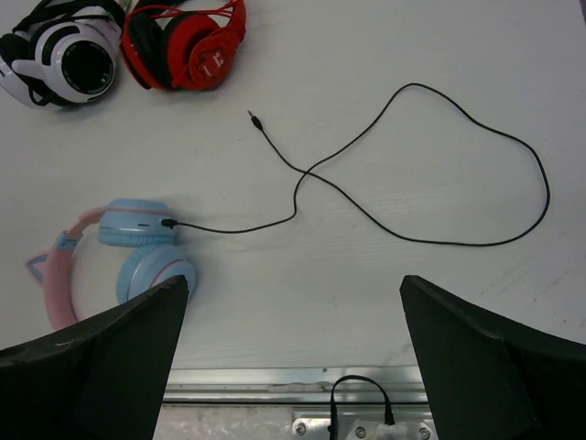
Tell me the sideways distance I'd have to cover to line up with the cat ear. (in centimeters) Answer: 32.8 cm left
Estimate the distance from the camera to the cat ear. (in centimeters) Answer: 45.0 cm
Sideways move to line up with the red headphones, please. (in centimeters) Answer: 11.8 cm left
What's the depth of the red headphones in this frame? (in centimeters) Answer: 40.6 cm
